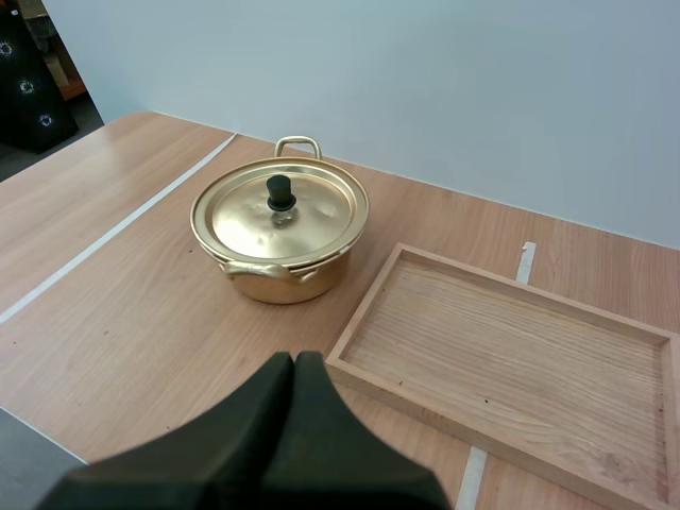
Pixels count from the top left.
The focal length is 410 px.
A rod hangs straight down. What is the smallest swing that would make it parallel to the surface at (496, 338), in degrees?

90

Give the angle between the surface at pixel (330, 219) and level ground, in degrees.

7

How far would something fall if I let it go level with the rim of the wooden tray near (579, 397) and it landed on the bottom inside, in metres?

0.015

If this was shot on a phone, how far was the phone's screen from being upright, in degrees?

45

